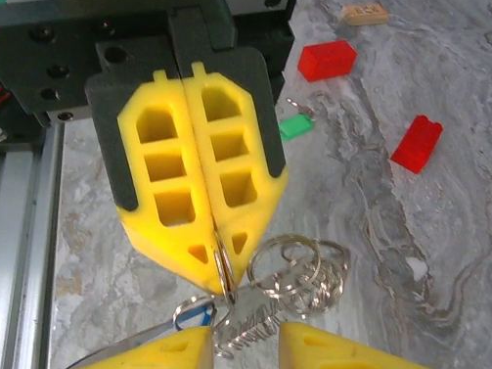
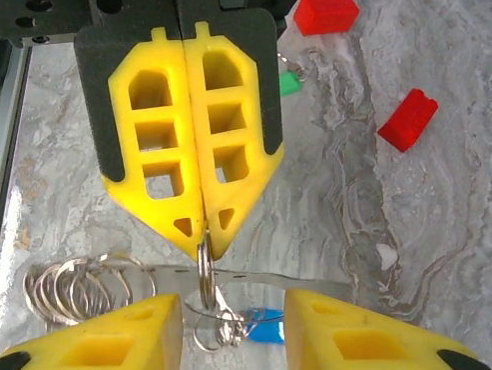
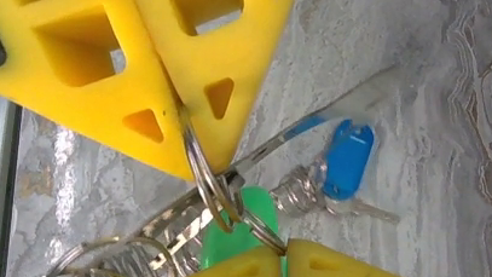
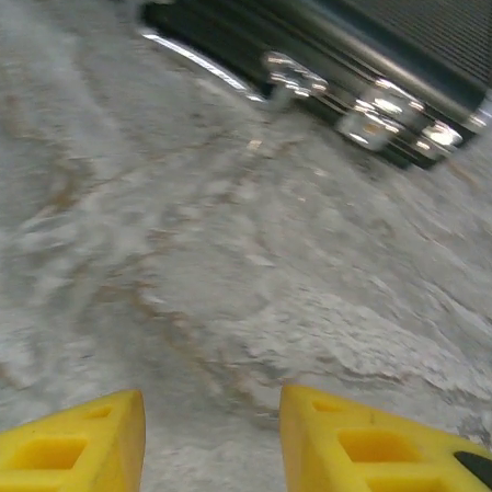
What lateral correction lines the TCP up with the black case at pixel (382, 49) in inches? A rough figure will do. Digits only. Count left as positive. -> -3
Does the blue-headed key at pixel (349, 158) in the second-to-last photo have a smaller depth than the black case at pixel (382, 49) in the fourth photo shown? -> no
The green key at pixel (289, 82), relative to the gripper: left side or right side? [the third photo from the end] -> right
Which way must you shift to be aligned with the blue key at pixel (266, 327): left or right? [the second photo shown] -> right
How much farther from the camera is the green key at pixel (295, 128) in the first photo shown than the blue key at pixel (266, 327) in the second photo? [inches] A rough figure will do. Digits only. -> 5
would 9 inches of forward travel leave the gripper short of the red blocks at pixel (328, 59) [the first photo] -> yes
